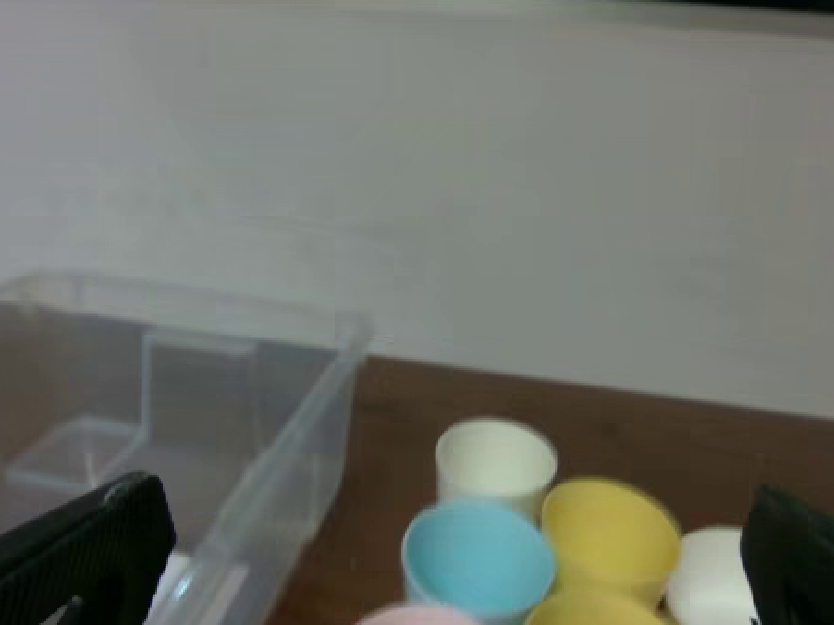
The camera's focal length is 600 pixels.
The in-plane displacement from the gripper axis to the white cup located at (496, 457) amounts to 32mm right and 192mm down.
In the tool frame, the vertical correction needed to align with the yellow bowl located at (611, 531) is 202mm down.
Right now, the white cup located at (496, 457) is 325mm from the gripper tips.
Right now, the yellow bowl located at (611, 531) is 302mm from the gripper tips.
